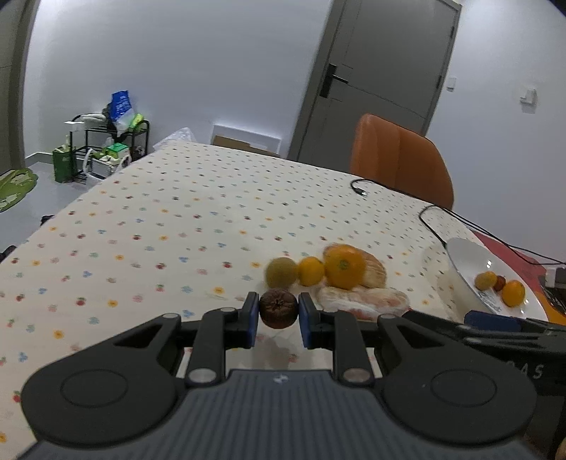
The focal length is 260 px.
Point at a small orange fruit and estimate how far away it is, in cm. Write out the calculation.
Location: (311, 269)
Edges: (310, 256), (311, 285)
Apparent size = √((311 − 310)² + (285 − 256)²) = 29 px
Actual size ≈ 2.5 cm
Depth = focal length × actual size ÷ apparent size = 260 × 2.5 ÷ 29 = 22.4 cm
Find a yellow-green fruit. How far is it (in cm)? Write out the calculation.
Location: (282, 272)
Edges: (265, 272), (297, 272)
Apparent size = 297 − 265 = 32 px
Actual size ≈ 2.6 cm
Depth = focal length × actual size ÷ apparent size = 260 × 2.6 ÷ 32 = 21.1 cm
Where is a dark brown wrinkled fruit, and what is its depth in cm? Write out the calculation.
Location: (278, 304)
Edges: (278, 288), (278, 328)
Apparent size = 328 − 288 = 40 px
Actual size ≈ 2.2 cm
Depth = focal length × actual size ÷ apparent size = 260 × 2.2 ÷ 40 = 14.3 cm
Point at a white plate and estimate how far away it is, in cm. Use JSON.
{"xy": [470, 259], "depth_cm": 32.6}
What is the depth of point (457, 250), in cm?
31.4
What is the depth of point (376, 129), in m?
0.636
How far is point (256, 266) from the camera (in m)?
0.233
